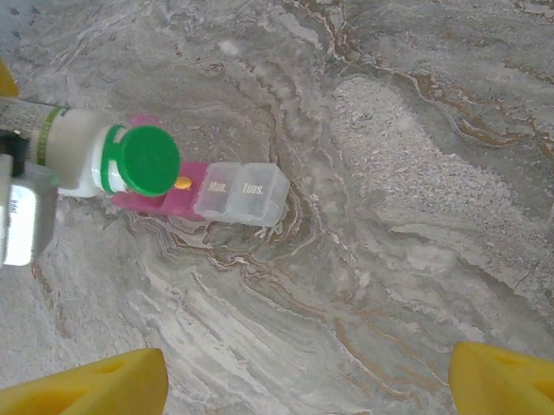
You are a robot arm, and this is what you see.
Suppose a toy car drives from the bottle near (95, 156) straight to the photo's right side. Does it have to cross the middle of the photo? Yes
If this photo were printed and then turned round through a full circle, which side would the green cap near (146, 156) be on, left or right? Left
